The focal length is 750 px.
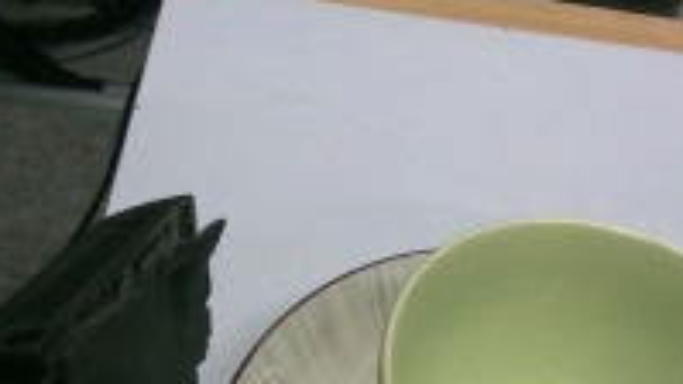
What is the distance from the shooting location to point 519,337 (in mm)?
213

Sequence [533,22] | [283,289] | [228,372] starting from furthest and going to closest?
[533,22]
[283,289]
[228,372]

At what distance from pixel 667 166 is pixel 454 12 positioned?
0.202 m

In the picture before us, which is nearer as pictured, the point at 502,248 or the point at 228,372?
the point at 502,248

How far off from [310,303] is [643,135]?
24.7 cm

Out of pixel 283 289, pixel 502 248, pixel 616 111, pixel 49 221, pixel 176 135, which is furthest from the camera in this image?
pixel 49 221

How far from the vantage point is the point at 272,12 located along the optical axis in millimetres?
427

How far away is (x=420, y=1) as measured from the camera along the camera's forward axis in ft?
1.699

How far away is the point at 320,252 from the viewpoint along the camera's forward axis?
28.8 centimetres

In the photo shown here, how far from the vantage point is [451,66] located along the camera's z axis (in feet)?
1.353

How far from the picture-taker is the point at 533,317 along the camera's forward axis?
0.212 metres

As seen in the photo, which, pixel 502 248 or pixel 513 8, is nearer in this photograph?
pixel 502 248

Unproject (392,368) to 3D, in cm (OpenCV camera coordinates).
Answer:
(1.2, 4.1, 17.0)

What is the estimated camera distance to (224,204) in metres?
0.301

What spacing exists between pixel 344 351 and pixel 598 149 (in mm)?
207

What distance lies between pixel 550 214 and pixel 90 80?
4.236 ft

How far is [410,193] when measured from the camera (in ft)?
1.061

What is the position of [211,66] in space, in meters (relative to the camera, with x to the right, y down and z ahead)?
(-0.063, -0.061, 0.375)

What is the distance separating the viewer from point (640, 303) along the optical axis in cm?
20.8

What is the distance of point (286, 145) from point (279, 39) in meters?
0.094

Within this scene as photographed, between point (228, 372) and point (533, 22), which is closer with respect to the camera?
point (228, 372)

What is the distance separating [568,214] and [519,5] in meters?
0.260

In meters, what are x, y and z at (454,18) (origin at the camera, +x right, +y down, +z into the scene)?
(0.078, -0.118, 0.508)
